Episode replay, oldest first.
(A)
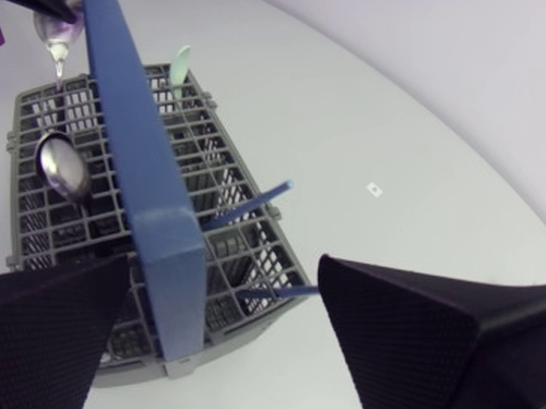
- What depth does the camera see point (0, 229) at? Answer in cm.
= 25.5
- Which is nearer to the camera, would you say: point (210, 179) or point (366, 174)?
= point (210, 179)
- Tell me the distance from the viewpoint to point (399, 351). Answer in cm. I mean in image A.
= 6.8
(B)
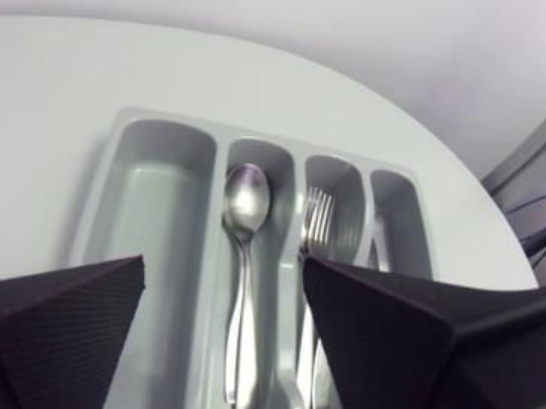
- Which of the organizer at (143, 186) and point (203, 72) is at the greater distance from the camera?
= point (203, 72)
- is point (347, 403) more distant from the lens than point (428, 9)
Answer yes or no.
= No
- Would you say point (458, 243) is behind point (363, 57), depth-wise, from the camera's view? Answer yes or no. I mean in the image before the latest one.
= No
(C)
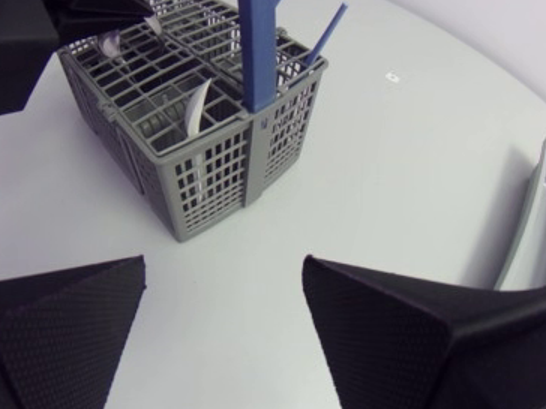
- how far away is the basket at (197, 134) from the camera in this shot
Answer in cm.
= 18.8
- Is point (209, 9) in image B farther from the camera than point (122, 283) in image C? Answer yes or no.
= Yes
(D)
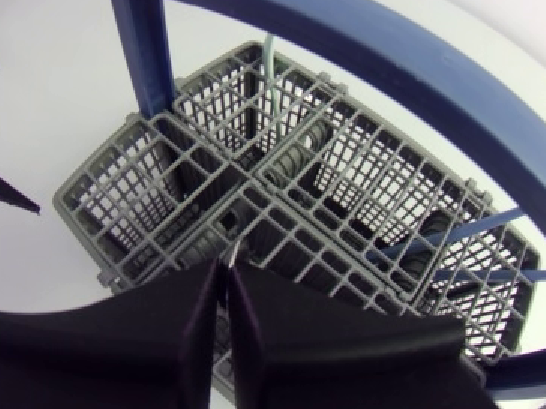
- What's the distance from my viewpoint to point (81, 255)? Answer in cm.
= 24.4
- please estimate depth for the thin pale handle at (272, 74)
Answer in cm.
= 16.9
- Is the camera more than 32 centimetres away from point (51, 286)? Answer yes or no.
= No
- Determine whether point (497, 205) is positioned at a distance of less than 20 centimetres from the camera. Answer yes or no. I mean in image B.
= No
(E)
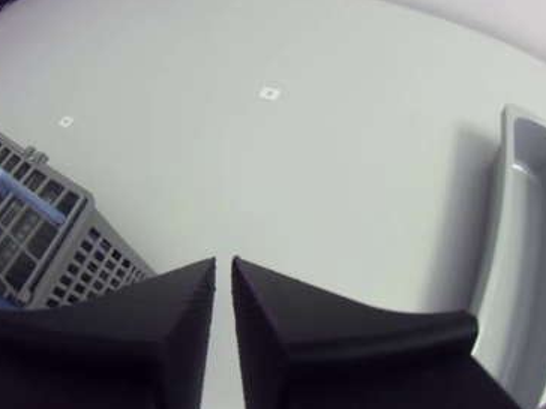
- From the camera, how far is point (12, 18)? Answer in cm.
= 51.7
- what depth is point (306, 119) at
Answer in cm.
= 31.9
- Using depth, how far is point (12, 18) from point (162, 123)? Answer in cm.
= 60.8
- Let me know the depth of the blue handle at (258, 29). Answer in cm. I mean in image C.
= 15.2
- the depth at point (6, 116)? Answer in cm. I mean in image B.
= 26.5
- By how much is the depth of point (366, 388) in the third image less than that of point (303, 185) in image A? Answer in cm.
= 30.7
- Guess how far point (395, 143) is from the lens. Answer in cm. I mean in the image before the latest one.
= 16.3
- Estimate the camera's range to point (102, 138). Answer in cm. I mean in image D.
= 29.1
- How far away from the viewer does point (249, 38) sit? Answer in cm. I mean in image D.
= 36.1
